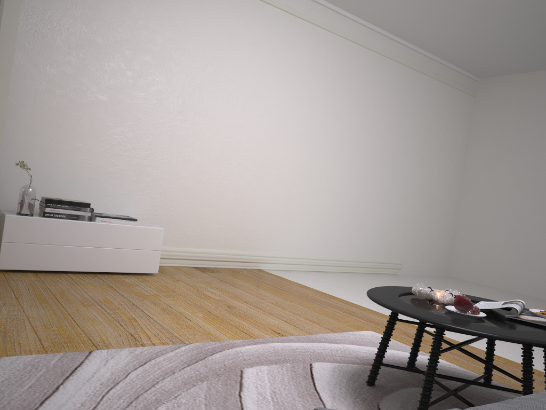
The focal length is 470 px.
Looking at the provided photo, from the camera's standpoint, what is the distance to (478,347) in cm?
330

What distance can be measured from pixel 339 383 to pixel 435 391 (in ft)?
1.57

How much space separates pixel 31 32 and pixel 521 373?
14.3 feet

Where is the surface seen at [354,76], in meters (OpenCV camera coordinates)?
(0.79, -1.64, 6.00)

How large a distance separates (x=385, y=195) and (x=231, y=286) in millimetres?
3151

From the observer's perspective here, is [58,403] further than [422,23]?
No

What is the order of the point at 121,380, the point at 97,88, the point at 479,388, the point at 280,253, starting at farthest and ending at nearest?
the point at 280,253 → the point at 97,88 → the point at 479,388 → the point at 121,380

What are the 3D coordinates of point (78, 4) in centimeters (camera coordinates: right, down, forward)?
(-182, -172, 403)

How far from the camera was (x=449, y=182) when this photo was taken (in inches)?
291

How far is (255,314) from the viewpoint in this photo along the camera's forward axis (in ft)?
10.8

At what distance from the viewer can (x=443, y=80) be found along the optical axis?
277 inches

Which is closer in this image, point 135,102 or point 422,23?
point 135,102

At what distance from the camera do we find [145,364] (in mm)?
2057

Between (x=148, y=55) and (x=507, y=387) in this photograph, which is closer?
(x=507, y=387)

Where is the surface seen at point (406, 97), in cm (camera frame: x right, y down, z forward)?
(161, -151, 663)

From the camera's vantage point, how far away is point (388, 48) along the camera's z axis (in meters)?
6.33

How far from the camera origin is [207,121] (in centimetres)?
484

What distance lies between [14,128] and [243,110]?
2.18m

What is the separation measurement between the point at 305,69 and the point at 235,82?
963 millimetres

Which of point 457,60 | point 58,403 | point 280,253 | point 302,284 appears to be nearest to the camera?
point 58,403

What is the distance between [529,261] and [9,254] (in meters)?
6.29

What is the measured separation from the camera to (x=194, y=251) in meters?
4.87

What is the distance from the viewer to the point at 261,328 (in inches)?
116
